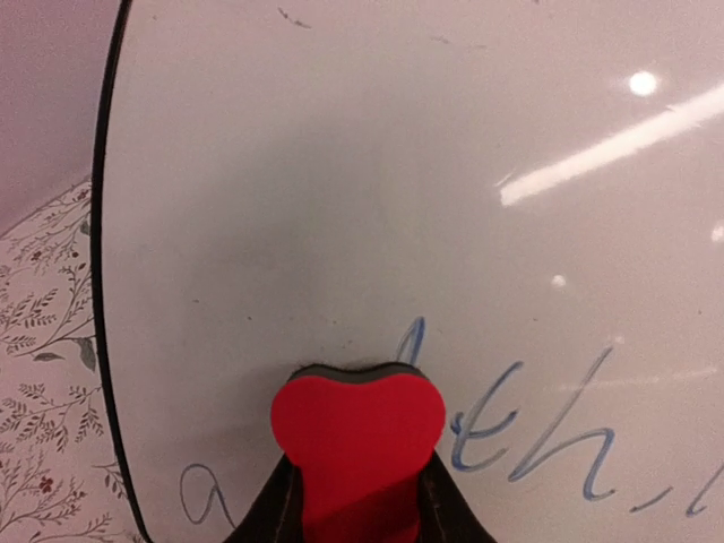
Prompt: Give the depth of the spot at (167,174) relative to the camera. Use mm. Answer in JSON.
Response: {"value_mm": 102}

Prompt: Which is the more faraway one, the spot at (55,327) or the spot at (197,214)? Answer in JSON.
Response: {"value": "spot at (55,327)"}

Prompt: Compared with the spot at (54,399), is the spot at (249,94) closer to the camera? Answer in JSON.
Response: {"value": true}

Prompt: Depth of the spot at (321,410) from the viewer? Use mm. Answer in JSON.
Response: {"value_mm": 78}

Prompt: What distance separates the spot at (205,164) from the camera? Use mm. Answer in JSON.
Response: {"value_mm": 98}

